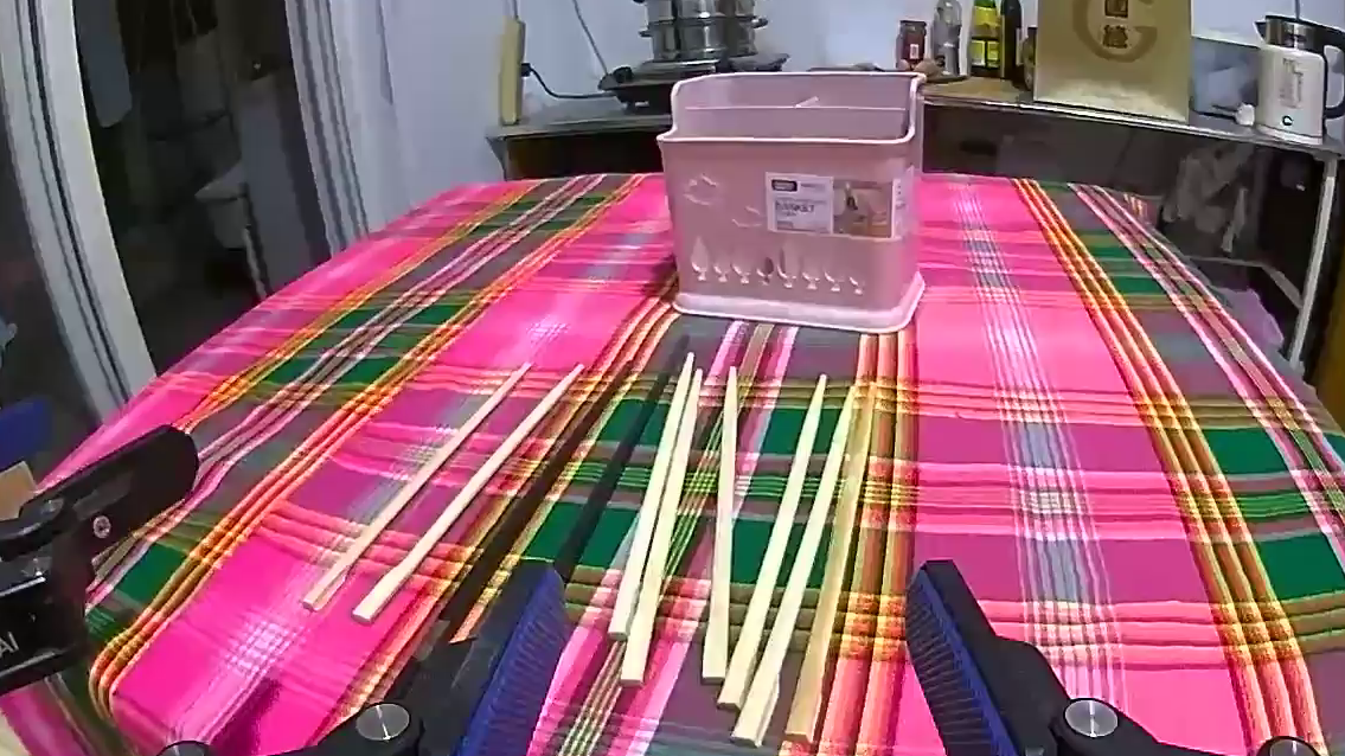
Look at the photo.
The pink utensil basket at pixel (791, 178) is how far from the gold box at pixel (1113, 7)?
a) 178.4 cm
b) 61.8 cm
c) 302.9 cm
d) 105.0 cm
d
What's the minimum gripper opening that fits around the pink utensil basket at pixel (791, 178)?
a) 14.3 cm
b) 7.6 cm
a
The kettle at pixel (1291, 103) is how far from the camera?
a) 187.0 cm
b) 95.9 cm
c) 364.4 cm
b
